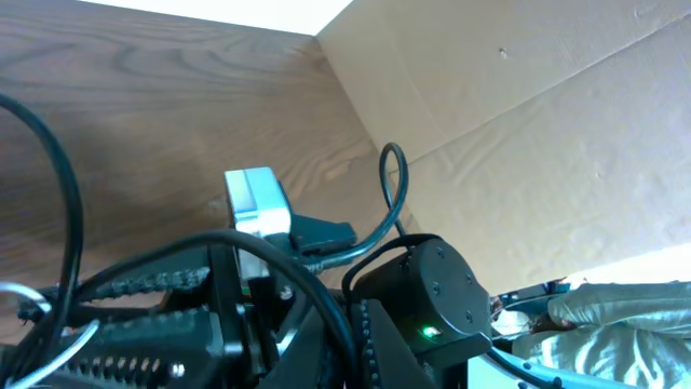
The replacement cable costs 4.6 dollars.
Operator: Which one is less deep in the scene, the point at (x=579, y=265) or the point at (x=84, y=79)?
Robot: The point at (x=84, y=79).
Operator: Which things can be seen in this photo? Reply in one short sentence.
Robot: There are black cables, dark mechanical parts, a wood-grain surface, plain tan panels and some shiny crinkled material.
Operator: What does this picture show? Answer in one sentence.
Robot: It shows a close-up of black robotic hardware and cables in front of a brown wood-grain surface and a tan, cardboard-like panel.
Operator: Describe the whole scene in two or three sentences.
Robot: Black mechanical parts with looping cables fill the lower part of the view, and a small green light glows on one of them. Behind them are a brown wood-grain surface on the left and tan, cardboard-like panels on the right. Some shiny, wrinkled material is visible at the lower right.
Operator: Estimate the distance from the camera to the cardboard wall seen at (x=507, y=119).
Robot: Around 0.76 m.
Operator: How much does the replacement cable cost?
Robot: 4.6 dollars
